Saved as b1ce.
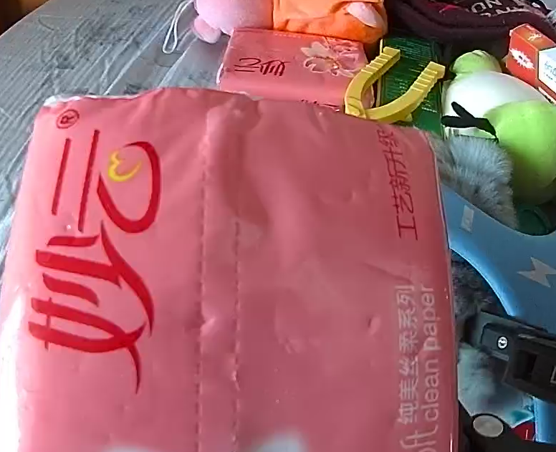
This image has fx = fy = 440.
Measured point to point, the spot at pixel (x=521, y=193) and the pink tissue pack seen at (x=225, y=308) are 269 mm apart.
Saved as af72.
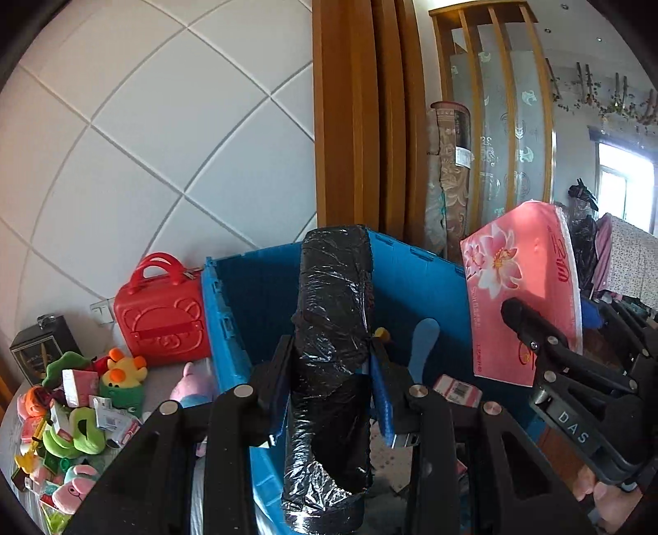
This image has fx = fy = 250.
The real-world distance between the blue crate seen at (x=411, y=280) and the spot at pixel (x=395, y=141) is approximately 582 mm.
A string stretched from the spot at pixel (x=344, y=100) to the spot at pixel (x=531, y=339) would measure 842 mm.
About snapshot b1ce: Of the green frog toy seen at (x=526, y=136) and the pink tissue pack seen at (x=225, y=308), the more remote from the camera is the green frog toy.
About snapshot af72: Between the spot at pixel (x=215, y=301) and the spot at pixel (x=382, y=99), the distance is 866 mm.
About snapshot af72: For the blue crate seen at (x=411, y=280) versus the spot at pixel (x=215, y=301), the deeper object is the blue crate seen at (x=411, y=280).
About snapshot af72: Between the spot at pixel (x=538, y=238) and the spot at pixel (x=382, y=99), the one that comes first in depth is the spot at pixel (x=538, y=238).
